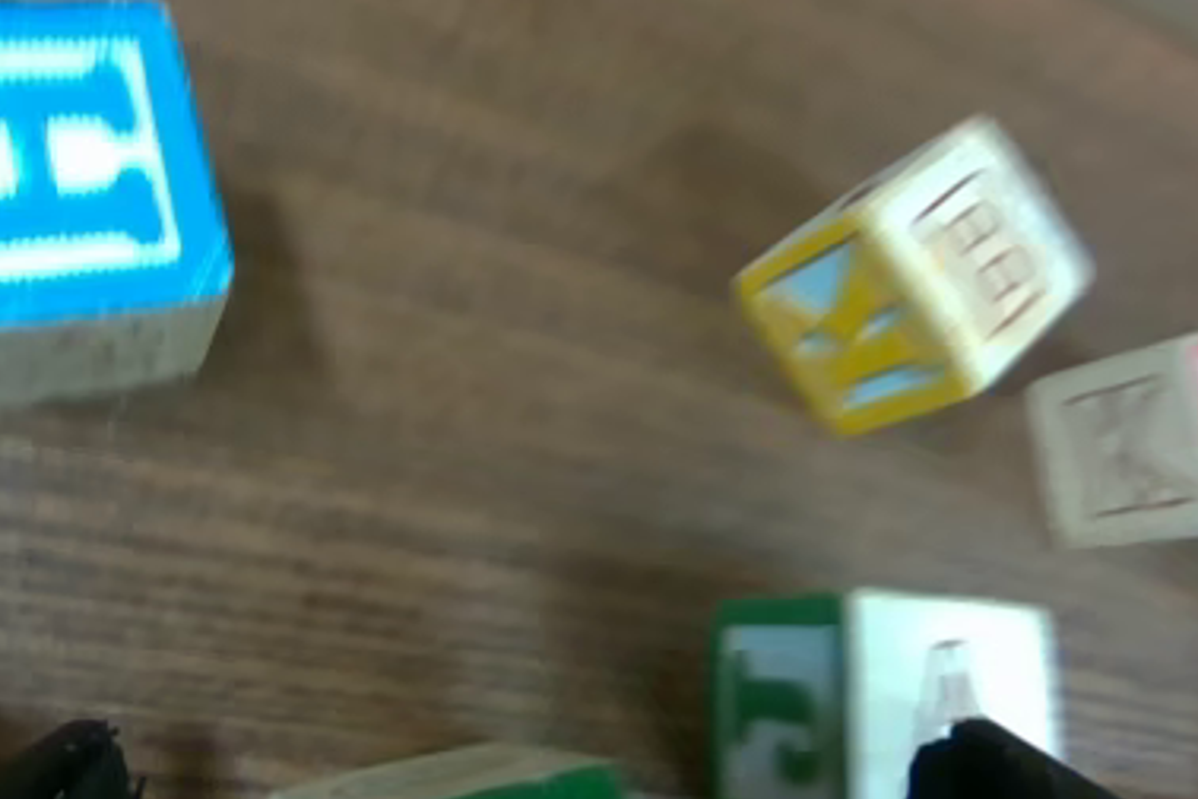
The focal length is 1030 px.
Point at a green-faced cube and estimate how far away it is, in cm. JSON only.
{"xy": [860, 667], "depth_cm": 11.6}
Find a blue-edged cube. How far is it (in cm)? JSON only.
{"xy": [14, 125], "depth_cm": 9.4}
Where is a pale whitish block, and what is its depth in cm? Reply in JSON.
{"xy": [1183, 426], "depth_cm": 15.4}
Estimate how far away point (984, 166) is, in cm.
14.5
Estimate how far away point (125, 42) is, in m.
0.100
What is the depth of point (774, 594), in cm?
15.0
